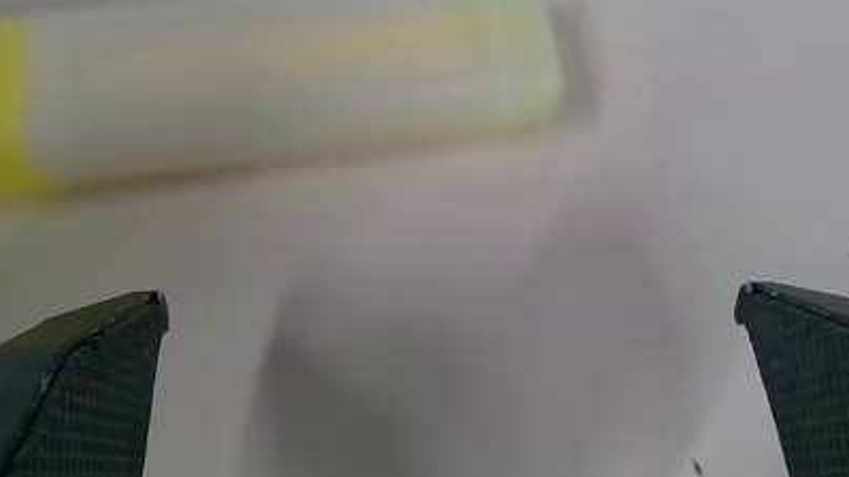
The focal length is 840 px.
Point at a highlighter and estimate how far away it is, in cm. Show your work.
Position in the image: (175, 90)
Opposite edges: (173, 3), (189, 177)
Apparent size = sqrt((189 - 173)**2 + (177 - 3)**2) = 175 px
Physical size ~ 2.5 cm
Depth = focal length * physical size / apparent size = 840 * 2.5 / 175 = 12.0 cm
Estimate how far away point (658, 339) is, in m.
0.118
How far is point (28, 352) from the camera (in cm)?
7.5
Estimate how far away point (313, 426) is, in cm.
11.6
